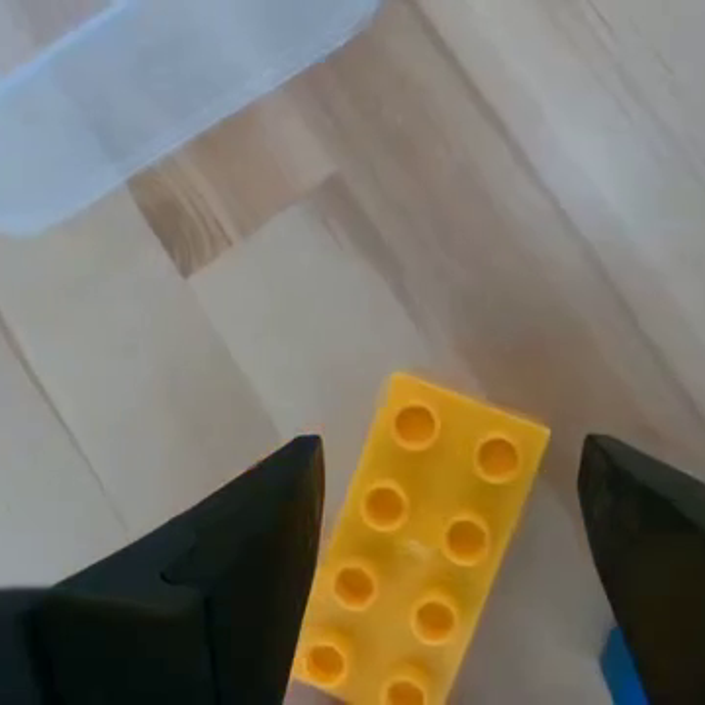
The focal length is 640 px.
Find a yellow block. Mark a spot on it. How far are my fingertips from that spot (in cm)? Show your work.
Where the fingertips would meet: pixel (459, 460), depth ≈ 10.9 cm
Yellow block: pixel (418, 549), depth ≈ 11.6 cm
Forward = object depth − fingertip depth = 11.6 − 10.9 = 0.7 cm
Right of the fingertips ≈ -0.7 cm
Down from the fingertips ≈ 1.8 cm
Total distance = √(forward² + right² + down²) = √(0.7² + (-0.7)² + 1.8²) = 2.1 cm
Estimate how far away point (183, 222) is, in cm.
14.8
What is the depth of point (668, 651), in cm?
7.9
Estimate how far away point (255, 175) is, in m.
0.145
